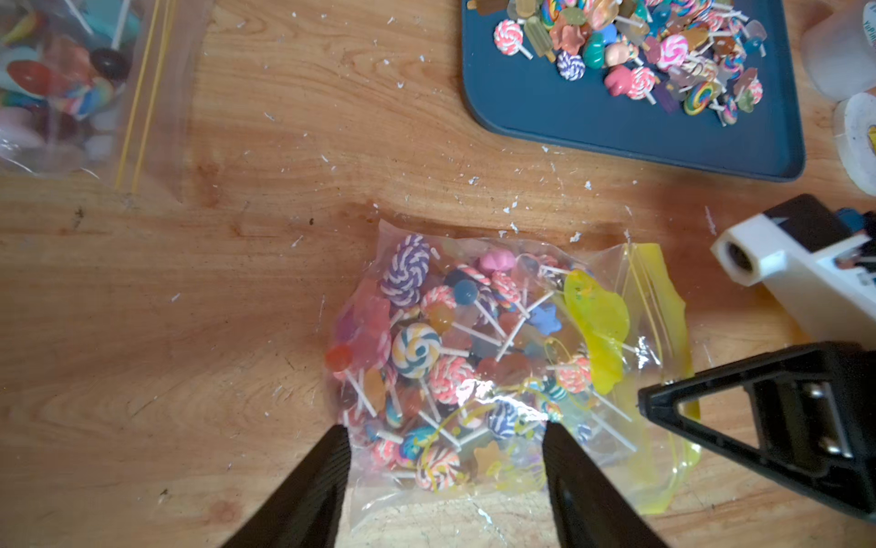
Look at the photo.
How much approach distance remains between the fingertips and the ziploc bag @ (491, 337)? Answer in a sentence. Measured along the approach axis, the fingertips are short of the ziploc bag @ (491, 337) by 7.4 cm.
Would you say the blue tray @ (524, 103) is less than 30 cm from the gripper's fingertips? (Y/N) Y
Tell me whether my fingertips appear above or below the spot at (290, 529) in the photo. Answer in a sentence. The fingertips appear above the spot at (290, 529) in the photo.
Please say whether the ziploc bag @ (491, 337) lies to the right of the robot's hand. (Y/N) Y
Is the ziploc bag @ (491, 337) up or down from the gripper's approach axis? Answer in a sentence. In the gripper's own frame, pointing straight at the ziploc bag @ (491, 337) requires the gripper to move down.
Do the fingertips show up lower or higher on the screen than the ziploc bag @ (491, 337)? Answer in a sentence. In the picture, the fingertips appear lower than the ziploc bag @ (491, 337).
